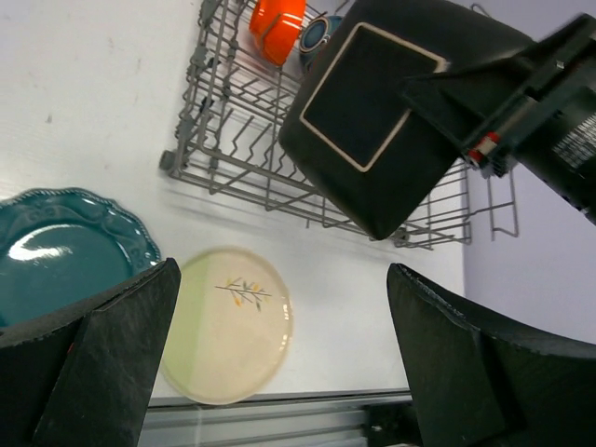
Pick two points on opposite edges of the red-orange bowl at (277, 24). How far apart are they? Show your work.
True size ≈ 7.8 cm
Edge pixels: (250, 23), (299, 35)
Size in pixels = √((299 - 250)² + (35 - 23)²) = 50 px
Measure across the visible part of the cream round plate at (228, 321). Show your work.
True size ≈ 21.0 cm
Edge pixels: (214, 404), (247, 251)
Size in pixels = √((247 - 214)² + (404 - 251)²) = 157 px
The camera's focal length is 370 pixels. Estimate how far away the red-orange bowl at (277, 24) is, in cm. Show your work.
Depth = focal length · true size / size in pixels = 370 · 7.8 / 50 = 57.7 cm
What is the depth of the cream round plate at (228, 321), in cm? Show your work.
Depth = focal length · true size / size in pixels = 370 · 21.0 / 157 = 49.5 cm
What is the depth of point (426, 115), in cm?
26.5
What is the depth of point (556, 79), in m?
0.213
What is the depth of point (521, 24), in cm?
71.4
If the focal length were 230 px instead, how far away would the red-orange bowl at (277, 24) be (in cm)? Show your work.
Depth = focal length · true size / size in pixels = 230 · 7.8 / 50 = 35.9 cm
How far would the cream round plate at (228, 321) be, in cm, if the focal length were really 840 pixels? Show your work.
Depth = focal length · true size / size in pixels = 840 · 21.0 / 157 = 112.4 cm
